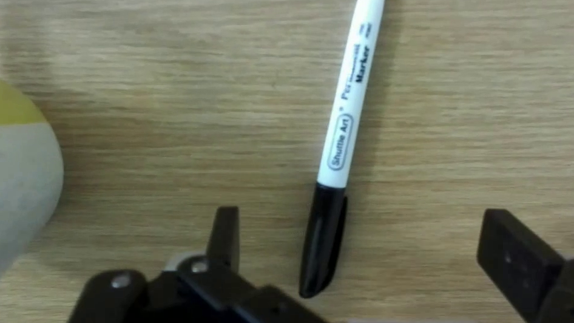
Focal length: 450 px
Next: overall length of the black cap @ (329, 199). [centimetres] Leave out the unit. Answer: 5.0
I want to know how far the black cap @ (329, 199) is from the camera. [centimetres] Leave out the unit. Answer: 18.5
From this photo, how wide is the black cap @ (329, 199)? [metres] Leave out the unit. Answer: 0.016
